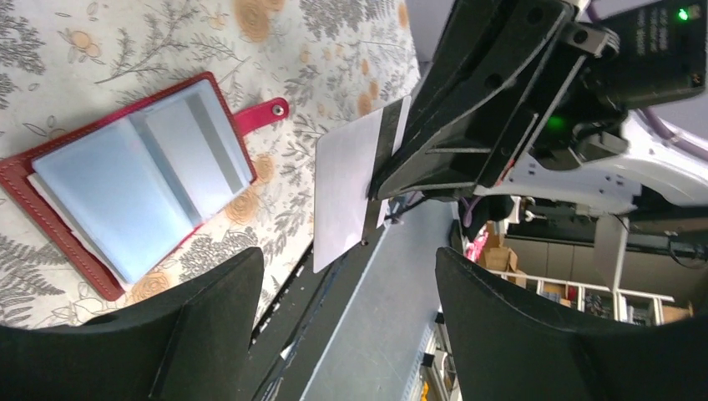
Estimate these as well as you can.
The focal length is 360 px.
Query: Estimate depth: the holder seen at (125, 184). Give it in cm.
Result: 23.3
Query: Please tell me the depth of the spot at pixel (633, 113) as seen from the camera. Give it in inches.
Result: 12.4
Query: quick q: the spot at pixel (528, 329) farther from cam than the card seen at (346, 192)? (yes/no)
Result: No.
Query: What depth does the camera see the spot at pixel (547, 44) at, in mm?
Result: 170
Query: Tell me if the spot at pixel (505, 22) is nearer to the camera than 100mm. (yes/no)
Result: No.
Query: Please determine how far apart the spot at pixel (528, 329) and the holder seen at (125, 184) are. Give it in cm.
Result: 24.9
